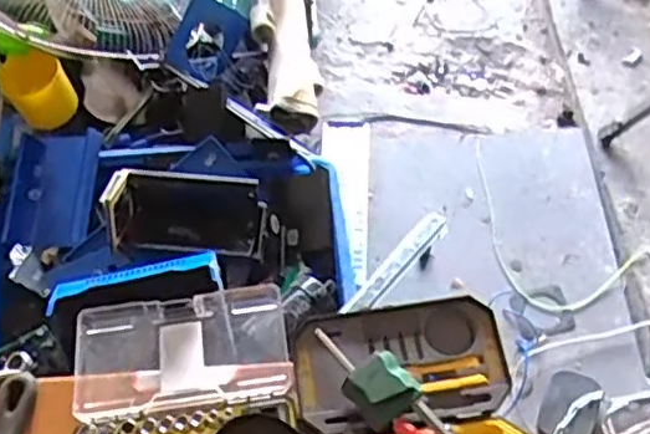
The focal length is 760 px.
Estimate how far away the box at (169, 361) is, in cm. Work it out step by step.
Edge pixels: (74, 367), (287, 338)
Physical size: about 19.6 cm
Apparent size = sqrt((287 - 74)^2 + (367 - 338)^2) = 215 px
Depth = focal length * physical size / apparent size = 760 * 19.6 / 215 = 69.3 cm
